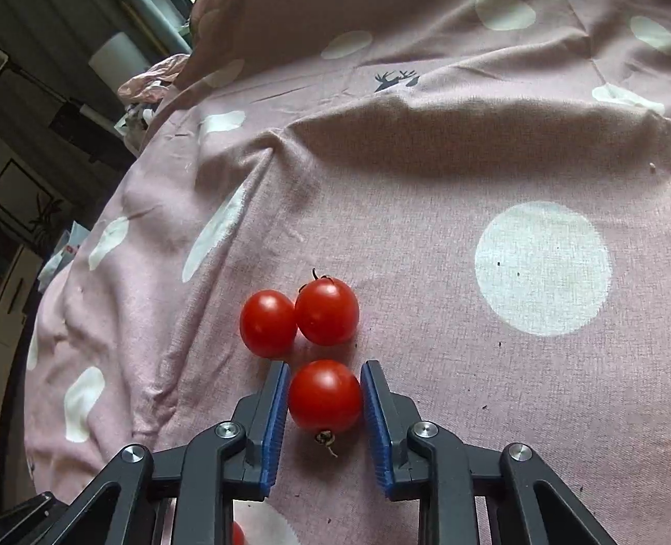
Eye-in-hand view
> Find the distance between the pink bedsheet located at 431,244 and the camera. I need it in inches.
That's 5.8 inches.
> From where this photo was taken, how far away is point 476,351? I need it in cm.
That's 11.4 centimetres.
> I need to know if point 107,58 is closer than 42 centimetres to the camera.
Nope.
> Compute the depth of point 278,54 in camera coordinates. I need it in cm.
Somewhere near 36.6 centimetres.
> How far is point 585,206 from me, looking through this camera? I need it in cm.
Estimated at 12.0 centimetres.
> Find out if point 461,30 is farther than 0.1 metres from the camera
Yep.
